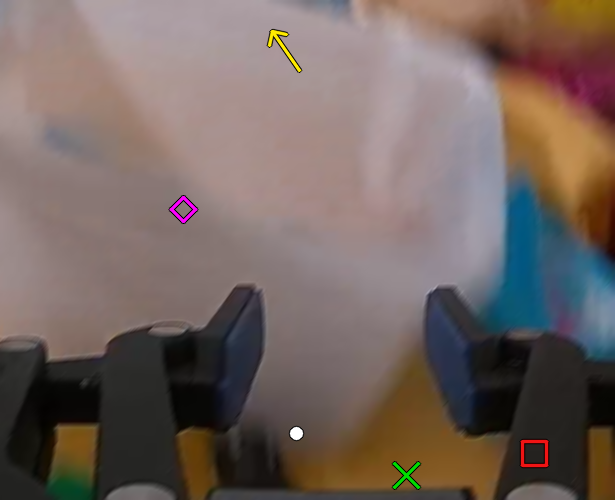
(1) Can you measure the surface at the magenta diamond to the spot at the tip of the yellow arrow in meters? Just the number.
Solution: 0.170
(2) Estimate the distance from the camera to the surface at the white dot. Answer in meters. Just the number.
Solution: 0.286
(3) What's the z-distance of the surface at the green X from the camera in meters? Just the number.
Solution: 0.295
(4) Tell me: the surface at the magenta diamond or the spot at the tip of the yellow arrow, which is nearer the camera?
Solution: surface at the magenta diamond
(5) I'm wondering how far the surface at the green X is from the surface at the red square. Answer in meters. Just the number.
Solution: 0.243
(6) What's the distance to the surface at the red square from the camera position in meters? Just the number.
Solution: 0.067
